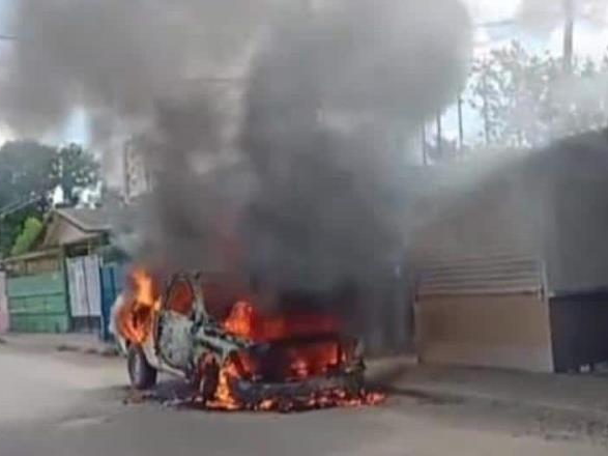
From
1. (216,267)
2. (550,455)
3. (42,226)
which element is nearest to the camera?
(550,455)

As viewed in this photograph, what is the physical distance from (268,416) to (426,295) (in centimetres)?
547

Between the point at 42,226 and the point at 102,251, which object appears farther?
the point at 42,226

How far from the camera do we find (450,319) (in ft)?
58.5

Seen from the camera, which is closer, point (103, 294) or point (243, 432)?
point (243, 432)

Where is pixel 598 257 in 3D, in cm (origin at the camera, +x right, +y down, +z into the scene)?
(366, 37, 1588)

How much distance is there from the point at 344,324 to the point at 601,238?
3497 mm

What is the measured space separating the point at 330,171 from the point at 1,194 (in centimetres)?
3453

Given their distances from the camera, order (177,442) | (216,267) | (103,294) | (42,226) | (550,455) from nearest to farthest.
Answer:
(550,455) < (177,442) < (216,267) < (103,294) < (42,226)

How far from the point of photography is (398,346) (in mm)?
18607

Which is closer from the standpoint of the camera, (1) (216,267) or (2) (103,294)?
(1) (216,267)

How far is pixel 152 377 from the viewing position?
1718 centimetres

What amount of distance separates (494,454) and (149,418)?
5.03 meters

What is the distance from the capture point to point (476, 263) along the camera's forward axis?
17245 mm

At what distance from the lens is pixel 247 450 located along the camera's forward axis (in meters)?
10.9

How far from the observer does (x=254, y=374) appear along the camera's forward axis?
552 inches

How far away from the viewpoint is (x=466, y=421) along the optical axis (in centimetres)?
1239

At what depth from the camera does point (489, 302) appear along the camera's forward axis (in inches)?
662

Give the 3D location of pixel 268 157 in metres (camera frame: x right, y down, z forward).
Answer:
(-0.43, -0.86, 15.53)

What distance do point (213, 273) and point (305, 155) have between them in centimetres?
180

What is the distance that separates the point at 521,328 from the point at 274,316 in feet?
12.1

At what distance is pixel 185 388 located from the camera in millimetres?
16159

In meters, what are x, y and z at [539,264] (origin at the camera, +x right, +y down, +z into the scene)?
(2.93, 0.46, 15.88)
